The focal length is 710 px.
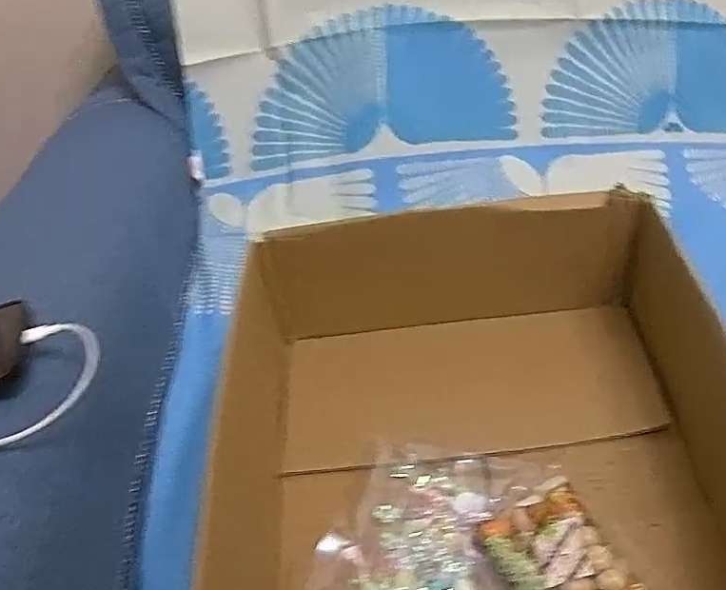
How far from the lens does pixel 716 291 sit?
0.561 metres

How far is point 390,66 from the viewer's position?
69.3cm

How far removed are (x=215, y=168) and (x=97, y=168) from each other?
0.449 feet

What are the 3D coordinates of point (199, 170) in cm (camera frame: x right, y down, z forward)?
(-17.2, -13.4, 72.6)

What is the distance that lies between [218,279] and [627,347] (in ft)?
1.251

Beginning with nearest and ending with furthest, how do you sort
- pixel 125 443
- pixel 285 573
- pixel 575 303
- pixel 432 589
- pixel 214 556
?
pixel 214 556 < pixel 432 589 < pixel 285 573 < pixel 125 443 < pixel 575 303

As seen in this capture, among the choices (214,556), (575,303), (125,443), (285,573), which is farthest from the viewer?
(575,303)

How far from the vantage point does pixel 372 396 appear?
0.501m

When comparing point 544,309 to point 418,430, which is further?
point 544,309

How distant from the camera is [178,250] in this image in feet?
2.116

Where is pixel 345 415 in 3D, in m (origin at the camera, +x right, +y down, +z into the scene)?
(-0.012, 0.084, 0.491)

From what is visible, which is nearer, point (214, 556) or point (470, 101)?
point (214, 556)

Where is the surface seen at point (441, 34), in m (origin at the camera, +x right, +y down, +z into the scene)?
(0.072, -0.267, 0.684)

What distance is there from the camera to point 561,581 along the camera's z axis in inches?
13.26

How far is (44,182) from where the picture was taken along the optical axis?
0.619 metres

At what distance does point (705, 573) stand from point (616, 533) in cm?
6.0

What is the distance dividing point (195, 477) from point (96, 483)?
0.102m

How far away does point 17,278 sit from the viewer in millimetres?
496

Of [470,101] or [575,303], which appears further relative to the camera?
[470,101]

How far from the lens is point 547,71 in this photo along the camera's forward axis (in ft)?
2.261

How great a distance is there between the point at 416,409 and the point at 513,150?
0.338m

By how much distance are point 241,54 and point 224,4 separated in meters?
0.059

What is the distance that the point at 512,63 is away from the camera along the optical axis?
68.9 cm
